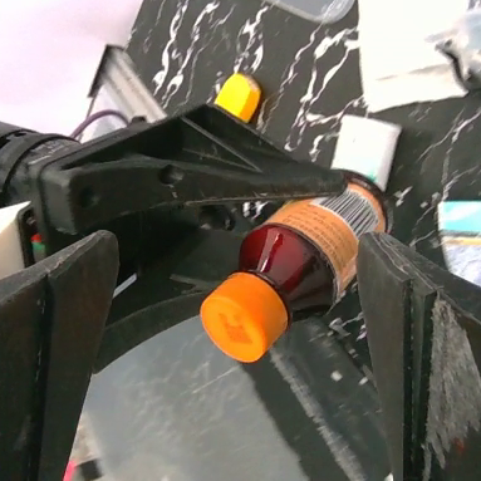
How far off is the bottle at pixel (319, 249) from whoever took this picture, in mm?

187 mm

Should the hand be moved left or right to match up with the bottle at pixel (319, 249)?

right

